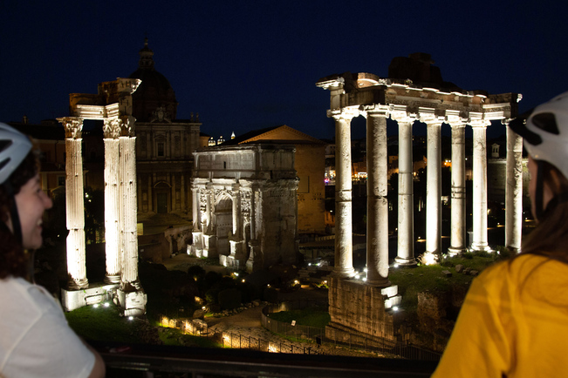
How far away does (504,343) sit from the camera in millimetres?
1654

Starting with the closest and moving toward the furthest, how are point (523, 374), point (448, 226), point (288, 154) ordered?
1. point (523, 374)
2. point (288, 154)
3. point (448, 226)

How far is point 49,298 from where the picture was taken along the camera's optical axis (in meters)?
1.93

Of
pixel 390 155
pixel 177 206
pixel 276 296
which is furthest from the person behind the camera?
pixel 390 155

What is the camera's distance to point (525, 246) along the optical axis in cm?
185

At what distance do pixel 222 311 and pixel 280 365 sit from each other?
20904mm

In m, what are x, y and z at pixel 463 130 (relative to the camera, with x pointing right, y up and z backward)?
(6.98, 2.29, -18.32)

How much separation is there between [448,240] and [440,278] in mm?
22931

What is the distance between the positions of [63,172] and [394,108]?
3382cm

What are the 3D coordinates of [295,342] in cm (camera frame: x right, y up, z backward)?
(38, -514, -1577)

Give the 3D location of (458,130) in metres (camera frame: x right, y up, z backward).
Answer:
(6.66, 2.25, -18.00)

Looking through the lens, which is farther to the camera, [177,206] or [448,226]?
[177,206]

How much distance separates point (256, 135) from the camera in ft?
159

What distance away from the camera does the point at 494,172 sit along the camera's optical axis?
44626mm

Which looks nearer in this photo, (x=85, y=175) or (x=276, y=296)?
(x=276, y=296)

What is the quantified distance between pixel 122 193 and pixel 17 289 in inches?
605

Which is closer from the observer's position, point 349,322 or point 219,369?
point 219,369

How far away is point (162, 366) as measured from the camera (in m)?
2.57

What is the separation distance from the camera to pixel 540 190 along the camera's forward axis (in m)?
1.95

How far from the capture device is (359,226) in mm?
46099

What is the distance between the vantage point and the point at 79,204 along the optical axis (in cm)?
1660

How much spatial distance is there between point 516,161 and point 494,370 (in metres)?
18.2

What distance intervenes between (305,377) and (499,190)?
46193 millimetres
